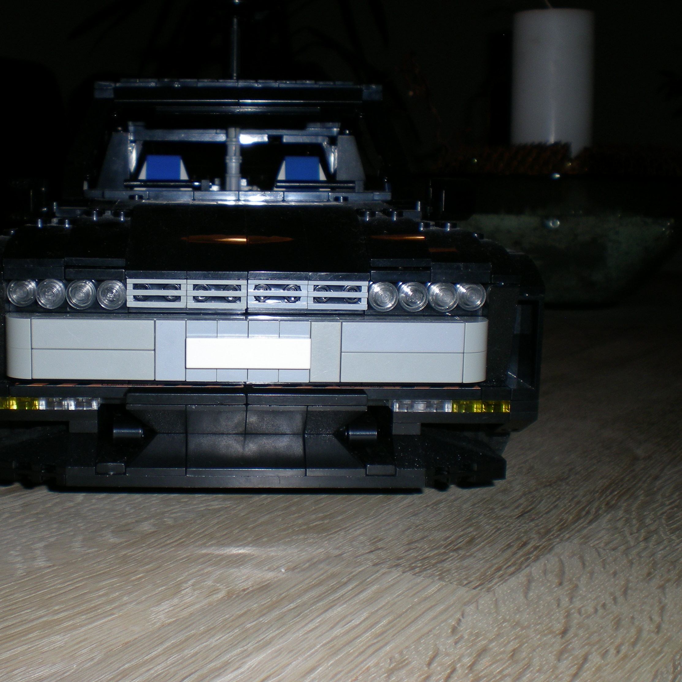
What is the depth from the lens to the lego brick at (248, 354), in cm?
26.6
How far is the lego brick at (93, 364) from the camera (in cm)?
27.0
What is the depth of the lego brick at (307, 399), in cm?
28.2
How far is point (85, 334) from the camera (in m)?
0.268
